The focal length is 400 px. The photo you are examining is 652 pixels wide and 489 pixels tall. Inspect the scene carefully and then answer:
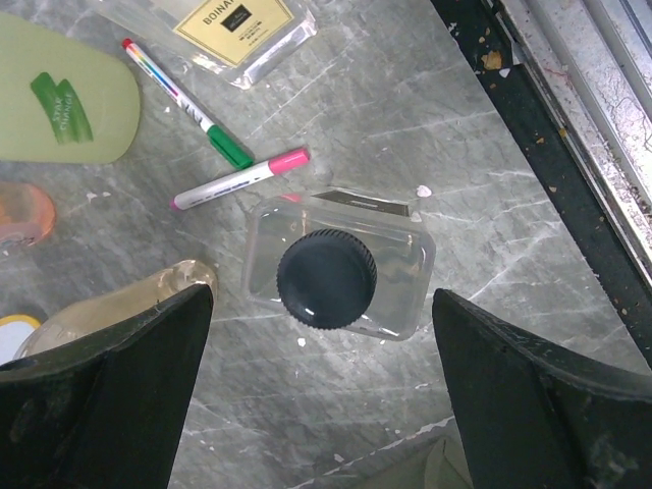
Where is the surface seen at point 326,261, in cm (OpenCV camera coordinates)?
(0.1, 0.5, 13.7)

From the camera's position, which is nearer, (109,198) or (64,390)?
(64,390)

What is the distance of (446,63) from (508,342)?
24.6cm

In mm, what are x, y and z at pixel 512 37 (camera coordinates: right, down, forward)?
(136, -152, 285)

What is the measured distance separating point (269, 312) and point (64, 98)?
0.694 ft

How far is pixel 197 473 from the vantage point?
38.5 centimetres

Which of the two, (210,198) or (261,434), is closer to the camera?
(210,198)

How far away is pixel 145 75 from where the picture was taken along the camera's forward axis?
325mm

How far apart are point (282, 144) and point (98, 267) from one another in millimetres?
208

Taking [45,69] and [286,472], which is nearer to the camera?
[45,69]

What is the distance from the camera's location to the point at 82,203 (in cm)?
35.6

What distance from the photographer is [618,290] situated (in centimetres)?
30.3

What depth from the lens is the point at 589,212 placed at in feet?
0.979

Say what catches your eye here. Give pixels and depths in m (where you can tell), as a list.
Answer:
- clear dark-capped bottle [397,275]
- black table rail [571,164]: 0.296 m

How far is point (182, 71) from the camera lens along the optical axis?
1.046ft

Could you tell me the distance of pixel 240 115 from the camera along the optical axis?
1.038 ft

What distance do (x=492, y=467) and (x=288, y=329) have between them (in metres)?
0.253

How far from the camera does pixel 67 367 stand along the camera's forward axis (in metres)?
0.075
